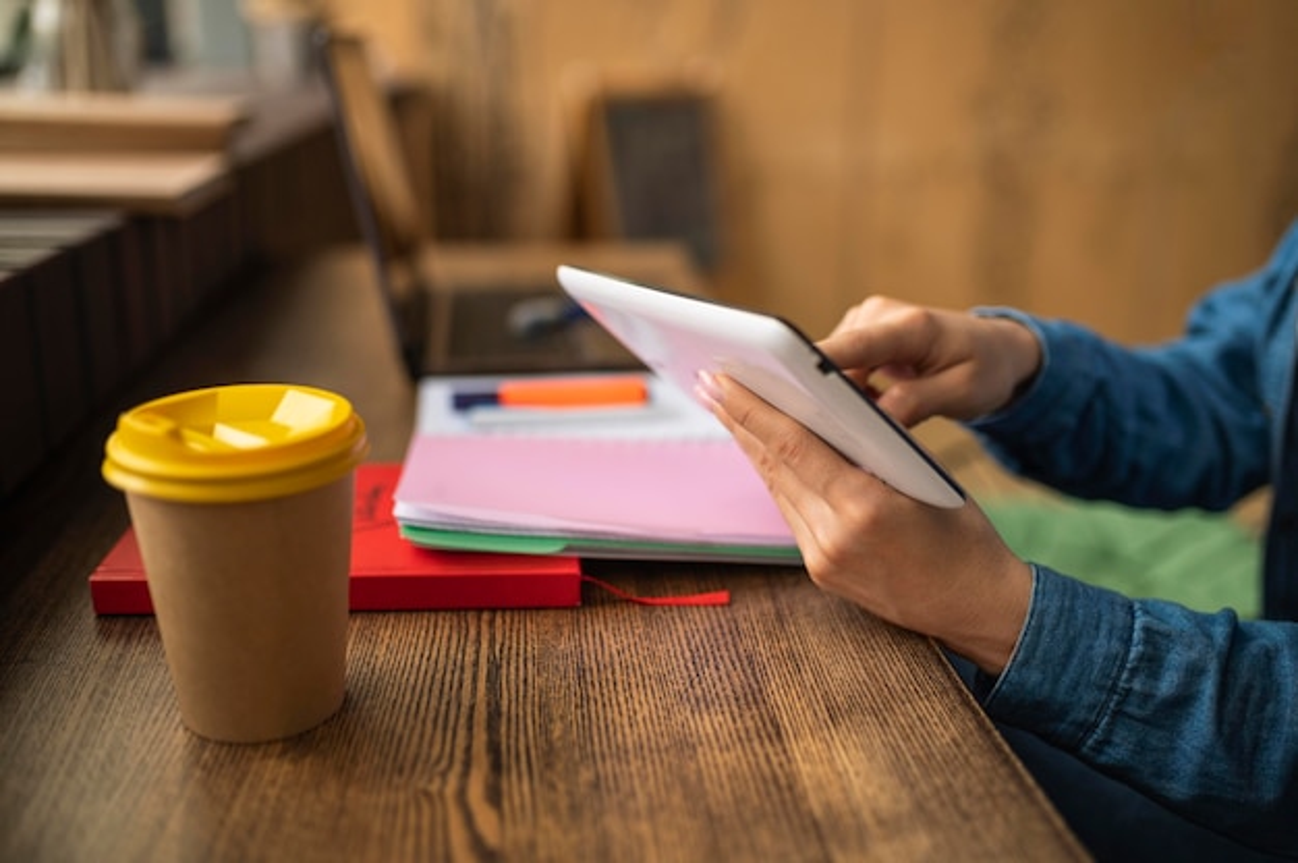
What's the depth of the spiral notebook at (x=585, y=484) in this frame in metres? A rough figure will do. -> About 0.84 meters.
What's the depth of the white tablet in this frame in metres? A rough figure will do. -> About 0.68 meters.
What's the depth of the laptop in this frame in metres? A rough figure will do. -> About 1.26 meters.
What's the depth of the red notebook at (x=388, y=569) in this frame in metres? A rough figure will do. -> About 0.76 meters.
What's the depth of the takeaway coffee cup at (x=245, y=550) in this frame in metres? A rough figure will do. -> About 0.64 meters.
